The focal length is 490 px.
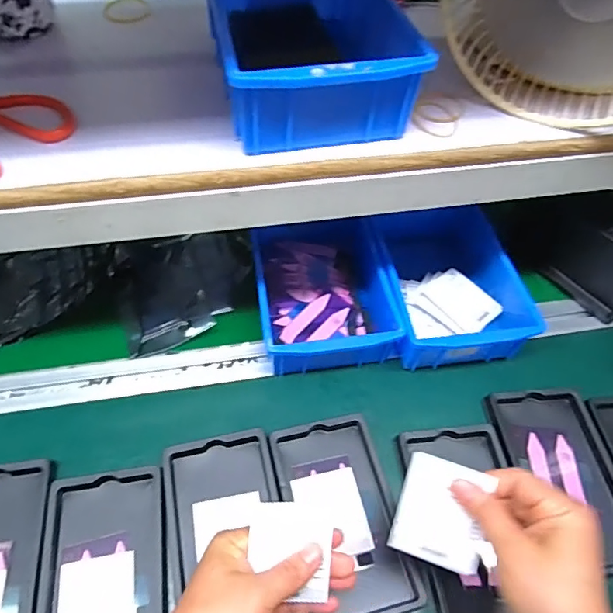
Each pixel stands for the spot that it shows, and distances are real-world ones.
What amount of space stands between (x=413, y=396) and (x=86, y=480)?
1.012 feet

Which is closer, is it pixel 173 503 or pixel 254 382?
pixel 173 503

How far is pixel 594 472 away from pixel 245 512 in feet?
1.039

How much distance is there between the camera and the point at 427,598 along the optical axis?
0.387 metres

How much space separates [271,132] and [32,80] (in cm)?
25.8

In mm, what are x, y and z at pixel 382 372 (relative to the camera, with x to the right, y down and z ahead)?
(77, 66, 498)

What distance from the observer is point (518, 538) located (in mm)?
314

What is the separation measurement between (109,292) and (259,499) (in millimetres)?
268

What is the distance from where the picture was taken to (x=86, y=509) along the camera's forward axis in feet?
1.348

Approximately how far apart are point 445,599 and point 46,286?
0.470 m

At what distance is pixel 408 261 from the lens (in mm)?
590

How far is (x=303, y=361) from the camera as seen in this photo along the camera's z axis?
48.4 centimetres

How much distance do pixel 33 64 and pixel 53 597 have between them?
0.444 meters

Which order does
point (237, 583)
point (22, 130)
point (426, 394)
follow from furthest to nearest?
point (426, 394) → point (22, 130) → point (237, 583)

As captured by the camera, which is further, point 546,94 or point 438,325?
point 438,325

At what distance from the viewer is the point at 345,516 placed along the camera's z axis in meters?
0.424

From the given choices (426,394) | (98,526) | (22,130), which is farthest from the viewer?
(426,394)

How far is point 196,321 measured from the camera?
1.697 feet

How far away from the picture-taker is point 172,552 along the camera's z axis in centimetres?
39.1

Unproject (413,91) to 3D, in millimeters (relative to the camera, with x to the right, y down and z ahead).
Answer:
(71, -143, 325)

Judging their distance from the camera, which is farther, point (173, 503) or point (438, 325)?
point (438, 325)

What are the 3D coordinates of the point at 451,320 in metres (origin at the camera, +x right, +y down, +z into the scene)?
(0.152, 0.015, 0.518)

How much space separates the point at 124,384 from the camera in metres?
0.485
